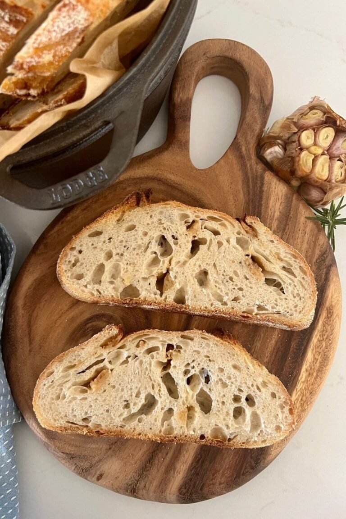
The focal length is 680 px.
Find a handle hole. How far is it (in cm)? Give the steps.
Location: (62, 163)
Edges: (18, 179), (110, 144)
Apparent span = sqrt((110 - 18)^2 + (179 - 144)^2) = 98 px
Real span: about 6.8 cm
Depth = focal length * real span / apparent span = 680 * 6.8 / 98 = 47.2 cm
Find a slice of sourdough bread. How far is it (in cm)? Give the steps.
Location: (164, 391)
Edges: (37, 381), (290, 399)
Apparent span = sqrt((290 - 37)^2 + (399 - 381)^2) = 254 px
Real span: about 19.4 cm
Depth = focal length * real span / apparent span = 680 * 19.4 / 254 = 51.9 cm
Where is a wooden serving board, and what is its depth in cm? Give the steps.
Location: (78, 320)
Edges: (116, 491), (252, 52)
Apparent span = sqrt((252 - 116)^2 + (491 - 52)^2) = 460 px
Real span: about 36.3 cm
Depth = focal length * real span / apparent span = 680 * 36.3 / 460 = 53.7 cm
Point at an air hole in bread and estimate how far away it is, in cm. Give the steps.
Location: (143, 409)
Edges: (126, 423), (155, 398)
Apparent span = sqrt((155 - 126)^2 + (423 - 398)^2) = 38 px
Real span: about 3.0 cm
Depth = focal length * real span / apparent span = 680 * 3.0 / 38 = 53.7 cm
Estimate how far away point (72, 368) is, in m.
0.523
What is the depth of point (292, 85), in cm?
57.5
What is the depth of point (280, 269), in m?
0.529
